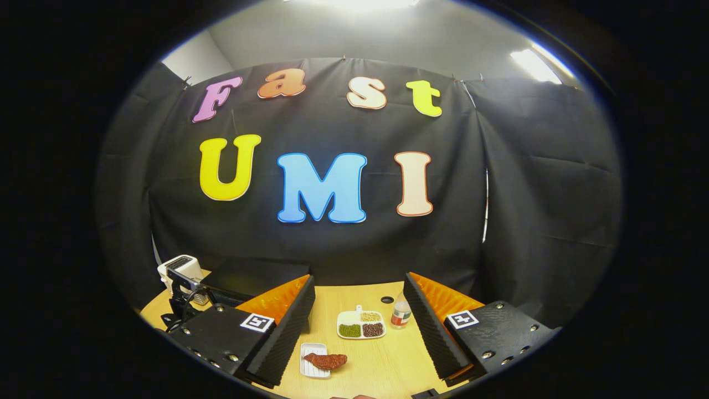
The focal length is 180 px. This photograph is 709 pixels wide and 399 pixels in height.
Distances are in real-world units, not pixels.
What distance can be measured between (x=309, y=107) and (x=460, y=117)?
0.767m

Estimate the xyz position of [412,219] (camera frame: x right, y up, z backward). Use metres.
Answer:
(0.237, -0.075, -0.713)

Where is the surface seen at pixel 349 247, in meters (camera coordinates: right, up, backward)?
(-0.027, -0.199, -0.685)

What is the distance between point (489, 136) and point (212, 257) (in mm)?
1524

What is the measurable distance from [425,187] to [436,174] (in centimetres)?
9.2

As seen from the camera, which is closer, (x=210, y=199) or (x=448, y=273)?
(x=210, y=199)

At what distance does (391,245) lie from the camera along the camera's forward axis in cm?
70.8

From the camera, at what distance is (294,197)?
640 millimetres

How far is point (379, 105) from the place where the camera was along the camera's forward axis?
68.0 cm

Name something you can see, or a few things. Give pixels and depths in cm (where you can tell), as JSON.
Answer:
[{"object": "table", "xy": [388, 365]}, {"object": "meat", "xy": [326, 361]}, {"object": "bottle", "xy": [400, 313], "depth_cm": 40.6}]

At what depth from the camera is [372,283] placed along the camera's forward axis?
71.1 cm

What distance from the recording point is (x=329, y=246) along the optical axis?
674 millimetres

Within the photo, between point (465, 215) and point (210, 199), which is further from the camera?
point (465, 215)

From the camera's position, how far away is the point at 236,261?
1.980 ft

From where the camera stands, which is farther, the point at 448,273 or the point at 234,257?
the point at 448,273

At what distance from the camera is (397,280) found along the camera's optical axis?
72.3 centimetres

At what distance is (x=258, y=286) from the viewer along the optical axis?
46.3 centimetres

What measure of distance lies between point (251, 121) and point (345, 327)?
0.942 m
